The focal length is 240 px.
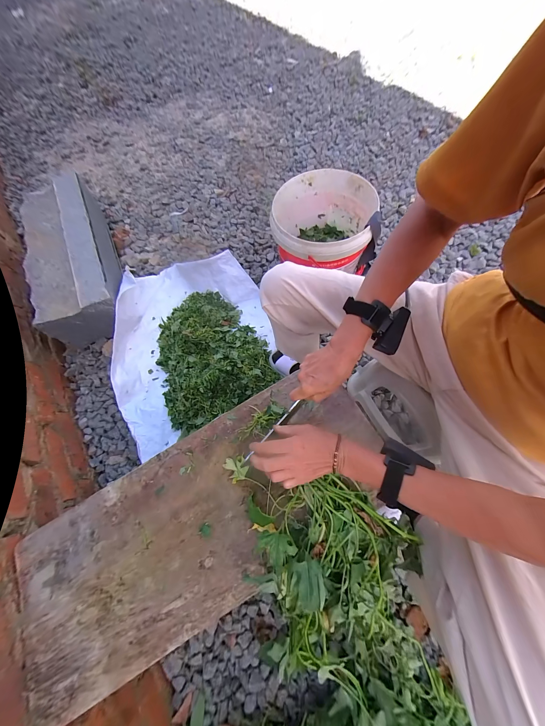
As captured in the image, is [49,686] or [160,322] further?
[160,322]

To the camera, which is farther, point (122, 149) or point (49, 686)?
point (122, 149)

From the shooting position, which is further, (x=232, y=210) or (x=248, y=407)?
(x=232, y=210)

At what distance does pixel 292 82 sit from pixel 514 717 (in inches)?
103.50

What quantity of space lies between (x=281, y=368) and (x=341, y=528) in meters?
0.500

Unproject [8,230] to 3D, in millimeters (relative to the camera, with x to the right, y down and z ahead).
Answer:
(-1315, -663, 1212)

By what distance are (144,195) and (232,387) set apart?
124.4cm

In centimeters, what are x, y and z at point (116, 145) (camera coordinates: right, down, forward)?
(-96.0, -133.8, 149.4)

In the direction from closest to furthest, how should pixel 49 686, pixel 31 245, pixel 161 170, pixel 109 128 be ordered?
pixel 49 686, pixel 31 245, pixel 161 170, pixel 109 128

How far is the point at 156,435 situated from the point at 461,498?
806 mm

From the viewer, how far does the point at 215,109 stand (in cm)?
154.6

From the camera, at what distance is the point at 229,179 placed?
134.8cm

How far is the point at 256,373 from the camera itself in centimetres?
81.8

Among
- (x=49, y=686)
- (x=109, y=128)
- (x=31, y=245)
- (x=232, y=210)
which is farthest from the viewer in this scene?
(x=109, y=128)

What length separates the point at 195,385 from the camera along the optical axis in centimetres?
78.1

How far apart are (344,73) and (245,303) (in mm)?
1934

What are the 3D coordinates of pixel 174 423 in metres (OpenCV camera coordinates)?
(-0.333, 0.204, 0.823)

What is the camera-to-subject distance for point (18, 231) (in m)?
1.262

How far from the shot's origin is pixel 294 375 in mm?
533

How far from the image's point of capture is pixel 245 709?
56.4cm

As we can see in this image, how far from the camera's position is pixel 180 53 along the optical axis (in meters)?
1.782

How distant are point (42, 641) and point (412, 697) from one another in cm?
75.3

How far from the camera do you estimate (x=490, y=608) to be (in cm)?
30.1
